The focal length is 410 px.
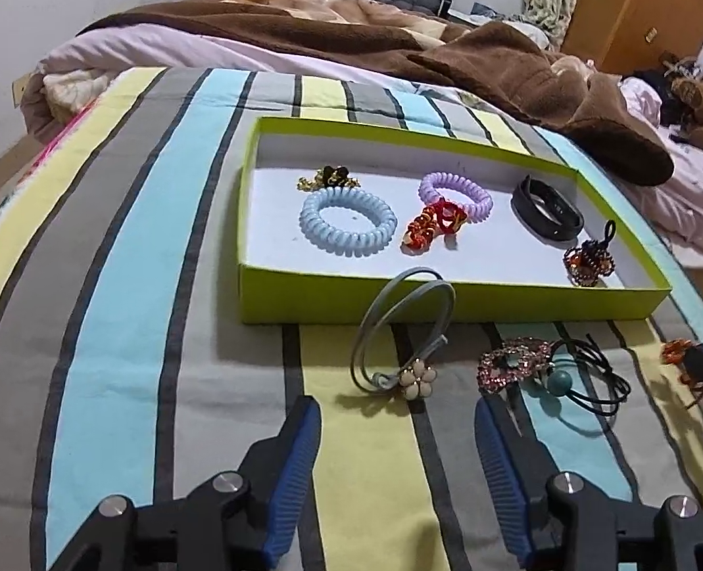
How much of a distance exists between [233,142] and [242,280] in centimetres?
17.4

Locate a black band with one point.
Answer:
(546, 208)

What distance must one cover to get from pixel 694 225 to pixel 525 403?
0.80 metres

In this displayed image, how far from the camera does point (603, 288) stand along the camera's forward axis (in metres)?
0.20

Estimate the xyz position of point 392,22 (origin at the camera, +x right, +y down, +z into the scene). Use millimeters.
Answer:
(97, -769, 994)

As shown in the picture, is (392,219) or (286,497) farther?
(392,219)

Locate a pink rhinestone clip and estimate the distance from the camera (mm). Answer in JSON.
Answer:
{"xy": [510, 365], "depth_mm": 181}

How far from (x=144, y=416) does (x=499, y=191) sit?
0.29 metres

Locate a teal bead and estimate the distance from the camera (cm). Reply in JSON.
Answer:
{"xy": [559, 384], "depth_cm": 17.1}

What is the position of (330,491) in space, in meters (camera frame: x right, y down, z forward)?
(-0.009, 0.074, 0.133)

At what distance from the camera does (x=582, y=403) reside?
166 mm

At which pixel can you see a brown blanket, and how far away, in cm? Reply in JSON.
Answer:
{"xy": [467, 58], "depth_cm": 68.9}

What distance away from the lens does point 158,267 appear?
0.19 meters

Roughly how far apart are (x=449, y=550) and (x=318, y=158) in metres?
0.25

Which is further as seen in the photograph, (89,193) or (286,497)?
(89,193)

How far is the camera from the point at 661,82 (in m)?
1.17

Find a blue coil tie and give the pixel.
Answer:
(346,221)

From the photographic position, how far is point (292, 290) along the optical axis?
0.16 meters

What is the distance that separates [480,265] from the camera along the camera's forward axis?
23.7 cm

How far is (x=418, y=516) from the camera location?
131 millimetres

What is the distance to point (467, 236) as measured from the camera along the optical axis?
25.4cm

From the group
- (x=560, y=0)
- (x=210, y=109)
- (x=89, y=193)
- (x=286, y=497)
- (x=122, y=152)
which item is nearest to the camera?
(x=286, y=497)

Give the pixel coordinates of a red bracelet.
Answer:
(433,223)
